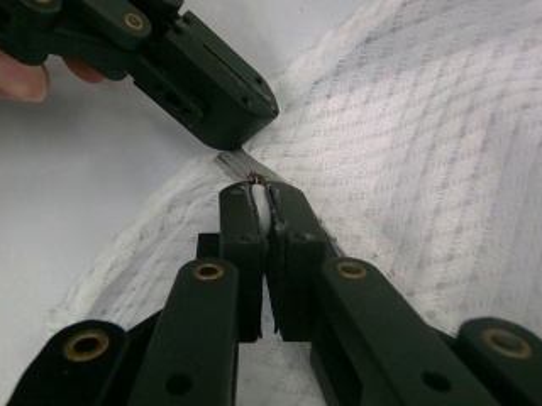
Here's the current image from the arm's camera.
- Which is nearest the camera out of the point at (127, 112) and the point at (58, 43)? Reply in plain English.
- That would be the point at (58, 43).
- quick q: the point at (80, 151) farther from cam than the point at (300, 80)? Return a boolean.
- True
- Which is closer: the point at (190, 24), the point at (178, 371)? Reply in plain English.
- The point at (178, 371), it seems.
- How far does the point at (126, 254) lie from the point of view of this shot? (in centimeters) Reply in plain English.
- Close to 12.3cm.
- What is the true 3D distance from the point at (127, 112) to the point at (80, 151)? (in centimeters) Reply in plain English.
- Just about 2.7cm.
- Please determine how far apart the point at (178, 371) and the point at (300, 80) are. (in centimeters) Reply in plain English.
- I'd say 10.6cm.
